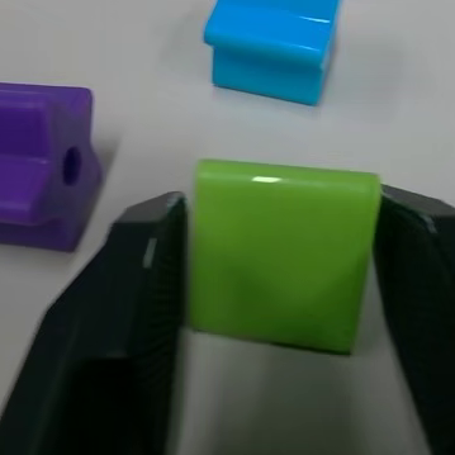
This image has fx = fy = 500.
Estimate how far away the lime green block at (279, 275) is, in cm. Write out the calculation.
Actual size: about 3.1 cm
Endpoints: (273, 344), (290, 166)
Size in pixels = sqrt((290 - 273)^2 + (344 - 166)^2) = 179 px
Depth = focal length * actual size / size in pixels = 500 * 3.1 / 179 = 8.7 cm
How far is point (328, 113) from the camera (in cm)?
12.5
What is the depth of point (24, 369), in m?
0.058
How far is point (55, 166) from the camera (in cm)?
9.0
